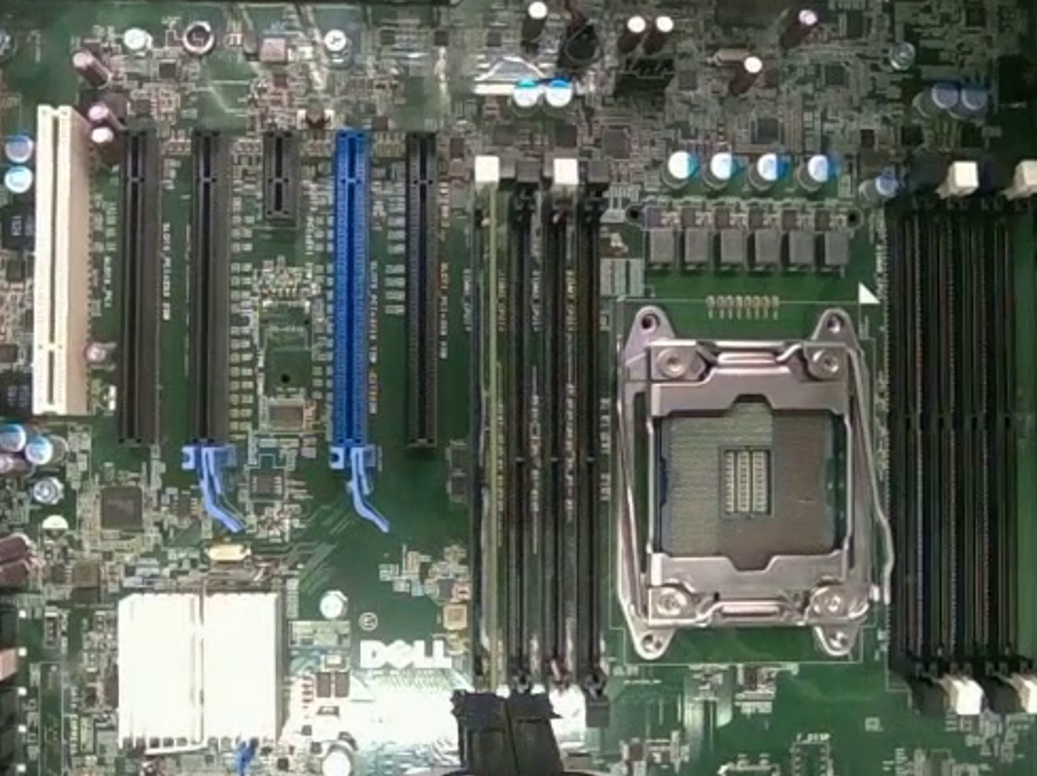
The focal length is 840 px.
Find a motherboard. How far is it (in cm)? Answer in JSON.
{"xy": [493, 342], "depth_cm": 24.7}
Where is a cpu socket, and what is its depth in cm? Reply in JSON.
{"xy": [751, 518], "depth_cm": 24.7}
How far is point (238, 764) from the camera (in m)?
0.24
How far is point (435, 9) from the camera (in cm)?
25.0
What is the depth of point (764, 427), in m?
0.25
